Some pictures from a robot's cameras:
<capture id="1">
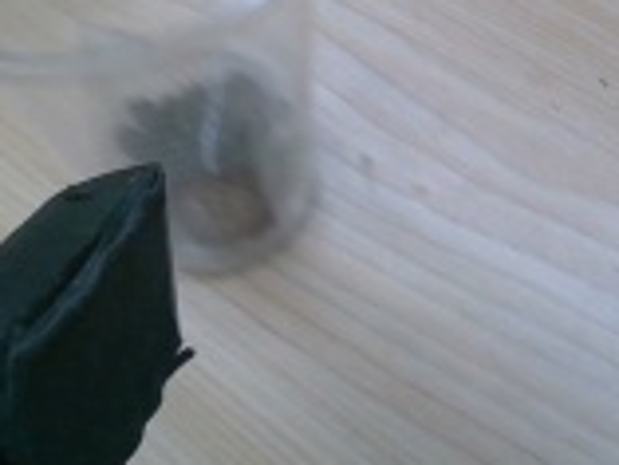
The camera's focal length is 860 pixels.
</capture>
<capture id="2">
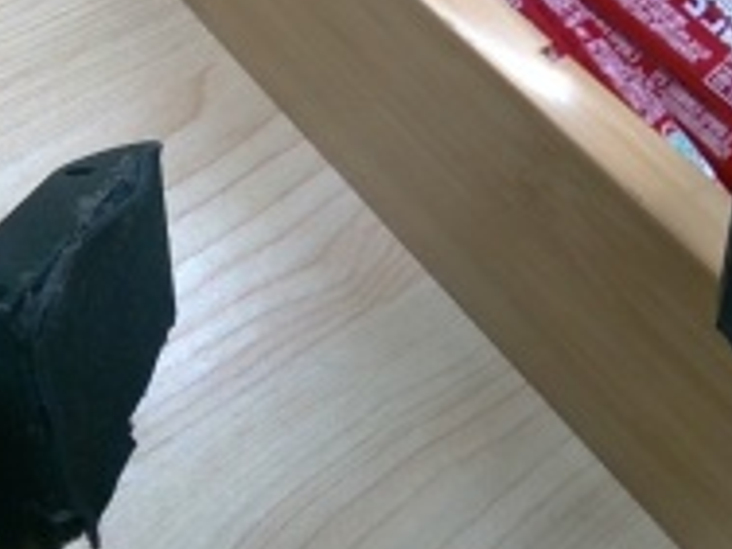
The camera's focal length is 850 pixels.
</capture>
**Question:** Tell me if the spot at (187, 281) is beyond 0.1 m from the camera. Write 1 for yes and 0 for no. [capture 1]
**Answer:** 1

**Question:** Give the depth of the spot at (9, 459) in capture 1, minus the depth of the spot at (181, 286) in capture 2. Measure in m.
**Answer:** -0.127

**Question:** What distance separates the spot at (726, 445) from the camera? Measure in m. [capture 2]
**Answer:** 0.139

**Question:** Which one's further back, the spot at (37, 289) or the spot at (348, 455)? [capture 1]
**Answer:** spot at (348, 455)

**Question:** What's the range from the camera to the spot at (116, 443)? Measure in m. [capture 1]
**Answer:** 0.085

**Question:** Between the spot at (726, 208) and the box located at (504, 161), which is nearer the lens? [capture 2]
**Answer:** spot at (726, 208)

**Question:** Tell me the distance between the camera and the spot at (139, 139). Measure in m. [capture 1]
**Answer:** 0.152

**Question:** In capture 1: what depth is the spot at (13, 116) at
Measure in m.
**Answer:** 0.231

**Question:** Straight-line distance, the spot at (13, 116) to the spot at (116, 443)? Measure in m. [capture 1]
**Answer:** 0.166

